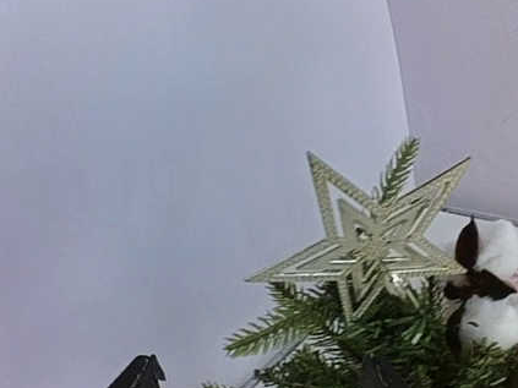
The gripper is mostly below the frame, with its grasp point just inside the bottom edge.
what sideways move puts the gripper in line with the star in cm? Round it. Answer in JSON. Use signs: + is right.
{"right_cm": 4}
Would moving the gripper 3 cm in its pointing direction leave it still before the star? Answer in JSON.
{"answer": true}
